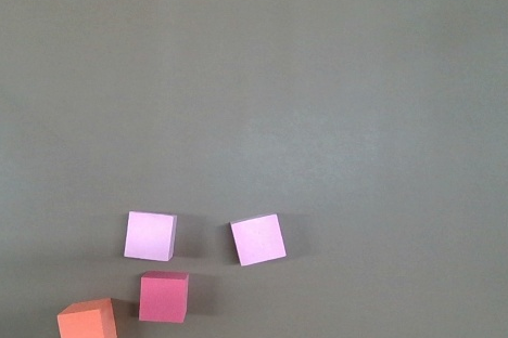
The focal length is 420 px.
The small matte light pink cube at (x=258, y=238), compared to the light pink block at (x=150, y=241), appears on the right side in the image.
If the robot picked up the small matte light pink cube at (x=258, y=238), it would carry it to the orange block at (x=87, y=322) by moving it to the left in the frame.
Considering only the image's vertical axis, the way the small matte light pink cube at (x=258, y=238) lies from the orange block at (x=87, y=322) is up.
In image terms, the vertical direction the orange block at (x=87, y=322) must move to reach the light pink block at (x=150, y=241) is up.
